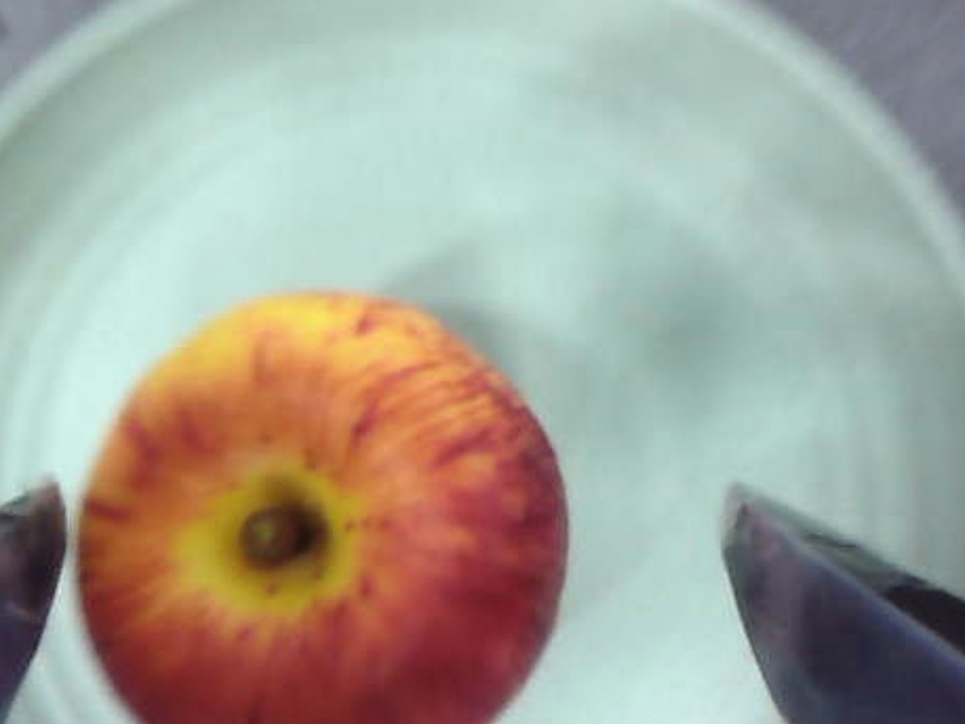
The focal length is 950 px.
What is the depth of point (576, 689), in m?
0.176
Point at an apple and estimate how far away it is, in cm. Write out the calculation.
Pixel: (325, 518)
Endpoints: (131, 394), (507, 699)
Size in the image = sqrt((507 - 131)^2 + (699 - 394)^2) = 484 px
Actual size: about 6.7 cm
Depth = focal length * actual size / size in the image = 950 * 6.7 / 484 = 13.2 cm
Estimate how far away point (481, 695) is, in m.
0.121
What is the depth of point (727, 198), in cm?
18.5
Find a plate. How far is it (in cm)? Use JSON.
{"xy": [525, 129], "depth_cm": 19.1}
